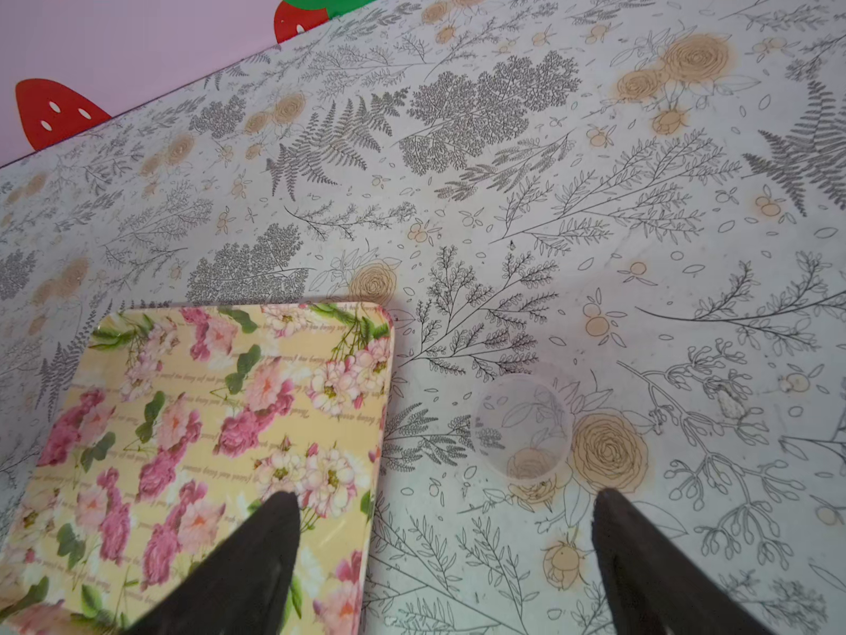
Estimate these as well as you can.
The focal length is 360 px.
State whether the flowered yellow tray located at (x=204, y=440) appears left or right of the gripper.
left
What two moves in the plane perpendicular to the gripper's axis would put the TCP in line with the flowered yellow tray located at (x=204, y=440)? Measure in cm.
17.6 cm left, 10.6 cm down
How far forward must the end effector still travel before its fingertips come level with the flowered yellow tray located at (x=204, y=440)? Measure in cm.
about 12.9 cm
